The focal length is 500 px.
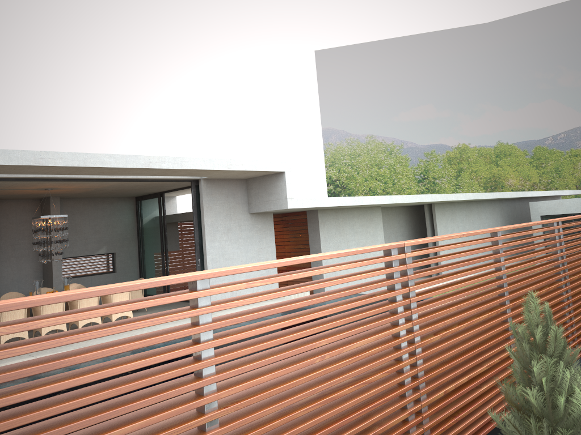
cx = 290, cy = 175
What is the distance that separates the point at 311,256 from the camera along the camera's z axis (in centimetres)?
310

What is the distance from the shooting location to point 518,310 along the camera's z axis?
516 cm

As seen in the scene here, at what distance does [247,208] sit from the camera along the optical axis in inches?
524

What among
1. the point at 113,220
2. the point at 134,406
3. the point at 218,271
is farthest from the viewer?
the point at 113,220

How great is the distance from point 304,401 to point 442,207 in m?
18.7

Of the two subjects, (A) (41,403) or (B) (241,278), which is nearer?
(A) (41,403)

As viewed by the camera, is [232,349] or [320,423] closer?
[232,349]

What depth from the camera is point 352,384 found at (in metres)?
3.26

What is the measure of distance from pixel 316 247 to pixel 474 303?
10.6m

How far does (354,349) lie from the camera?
3.47 m

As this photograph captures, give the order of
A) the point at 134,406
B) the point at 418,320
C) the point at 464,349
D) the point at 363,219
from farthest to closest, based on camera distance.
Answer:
the point at 363,219 > the point at 464,349 > the point at 418,320 > the point at 134,406

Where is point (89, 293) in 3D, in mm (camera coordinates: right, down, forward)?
(-850, 501, 2120)

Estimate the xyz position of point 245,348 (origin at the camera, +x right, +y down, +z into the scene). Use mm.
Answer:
(-240, 924, 2671)

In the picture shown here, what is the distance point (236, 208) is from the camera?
42.8 feet

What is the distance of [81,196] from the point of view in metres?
14.4

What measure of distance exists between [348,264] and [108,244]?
44.7ft

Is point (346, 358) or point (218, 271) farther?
point (346, 358)

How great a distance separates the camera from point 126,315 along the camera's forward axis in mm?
11356

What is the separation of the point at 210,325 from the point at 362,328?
4.11 ft

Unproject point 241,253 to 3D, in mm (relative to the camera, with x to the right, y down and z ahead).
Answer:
(-1268, 2018, 12955)

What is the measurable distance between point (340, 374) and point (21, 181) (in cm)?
907

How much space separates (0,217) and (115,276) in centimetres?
369

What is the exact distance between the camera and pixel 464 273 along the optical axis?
14.6 feet
